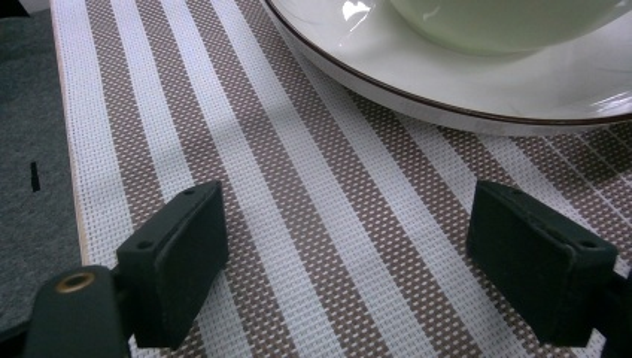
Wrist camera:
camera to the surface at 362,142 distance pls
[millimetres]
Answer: 122 millimetres, roughly.
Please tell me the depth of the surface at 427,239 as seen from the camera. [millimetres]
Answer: That's 104 millimetres.
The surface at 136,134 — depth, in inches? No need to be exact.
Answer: 5 inches.
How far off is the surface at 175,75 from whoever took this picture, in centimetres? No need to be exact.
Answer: I'd say 14 centimetres.
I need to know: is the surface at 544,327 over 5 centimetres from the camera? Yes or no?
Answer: yes
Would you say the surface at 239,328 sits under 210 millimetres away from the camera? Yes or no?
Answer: yes
